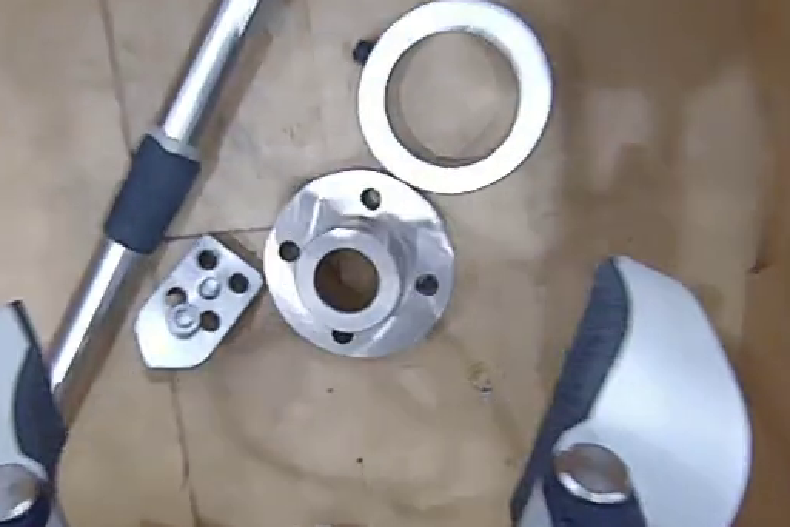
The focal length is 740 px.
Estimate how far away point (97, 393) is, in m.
0.252
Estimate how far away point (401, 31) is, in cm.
19.6
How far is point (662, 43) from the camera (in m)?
0.198
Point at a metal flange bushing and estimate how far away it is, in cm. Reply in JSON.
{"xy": [358, 255], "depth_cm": 22.3}
